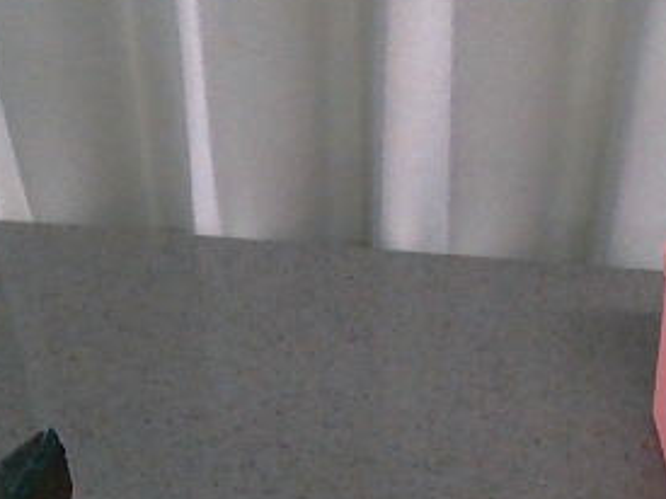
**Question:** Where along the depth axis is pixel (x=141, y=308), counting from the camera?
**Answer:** It's roughly 619mm from the lens.

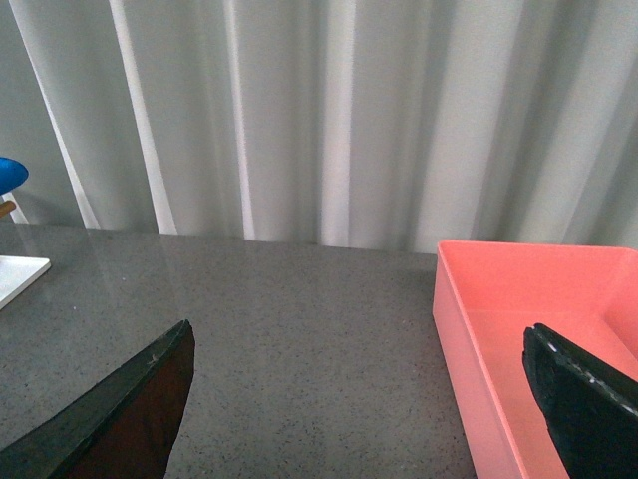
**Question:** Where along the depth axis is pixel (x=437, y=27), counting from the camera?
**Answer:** It's roughly 516mm from the lens.

